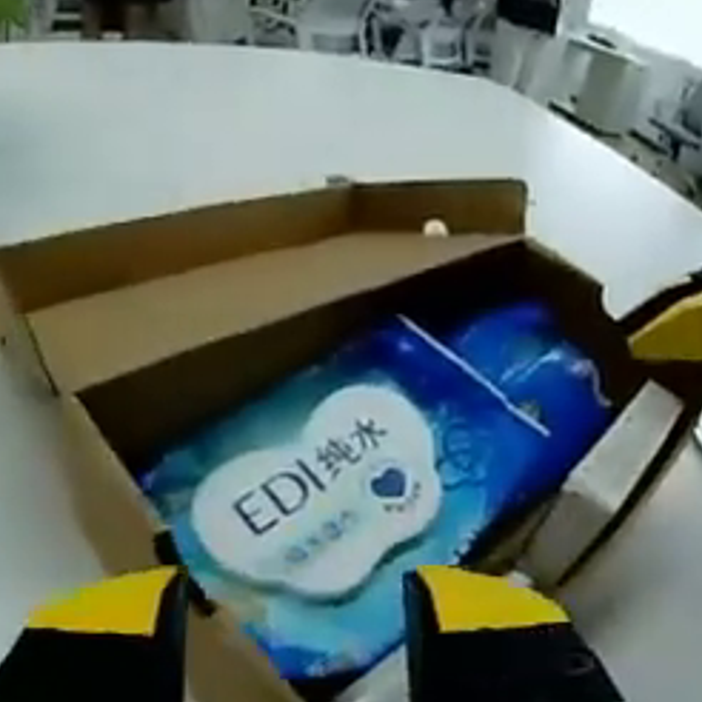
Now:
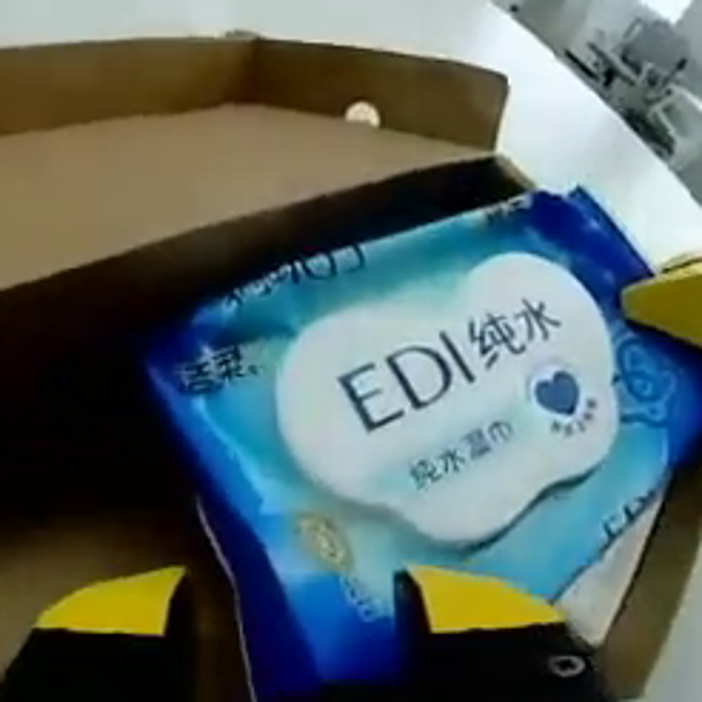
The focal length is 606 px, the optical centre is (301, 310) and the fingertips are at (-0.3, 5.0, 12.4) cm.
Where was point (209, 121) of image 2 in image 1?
[333, 245]
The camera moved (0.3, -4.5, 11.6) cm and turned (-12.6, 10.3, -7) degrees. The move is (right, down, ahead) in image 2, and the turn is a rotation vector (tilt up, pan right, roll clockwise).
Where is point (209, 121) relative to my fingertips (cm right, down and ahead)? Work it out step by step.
In image 1: (333, 245)
Lens distortion: too large to triangulate
Estimated depth: about 26.8 cm
Right of the camera: about -4.2 cm
Down from the camera: about -8.7 cm
Offset = (right, down, depth) - fingertips = (-4.2, -8.7, 26.8) - (-0.3, 5.0, 12.4) = (-3.9, -13.7, 14.4) cm
Would the fingertips close on that exact spot? no
